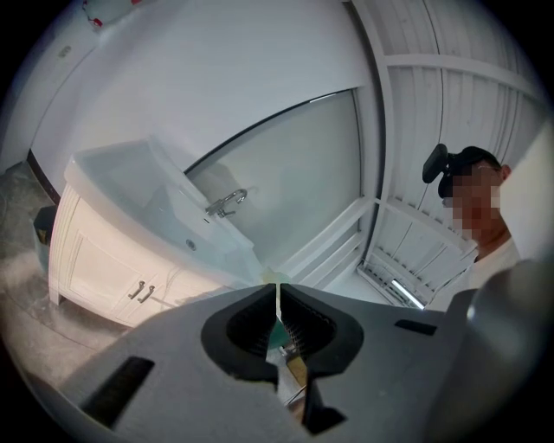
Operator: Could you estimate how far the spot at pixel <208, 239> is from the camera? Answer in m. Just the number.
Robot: 0.729
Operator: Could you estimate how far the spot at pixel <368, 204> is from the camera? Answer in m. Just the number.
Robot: 1.805
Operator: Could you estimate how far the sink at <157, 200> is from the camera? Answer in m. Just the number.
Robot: 0.450
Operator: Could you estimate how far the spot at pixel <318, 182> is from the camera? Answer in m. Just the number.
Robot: 1.301
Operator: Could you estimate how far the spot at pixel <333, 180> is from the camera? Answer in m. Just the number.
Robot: 1.397
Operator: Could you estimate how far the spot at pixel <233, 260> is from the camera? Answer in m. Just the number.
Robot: 0.800
